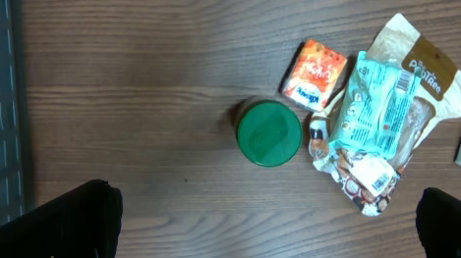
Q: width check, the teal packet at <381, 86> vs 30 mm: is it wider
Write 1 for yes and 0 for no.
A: 1
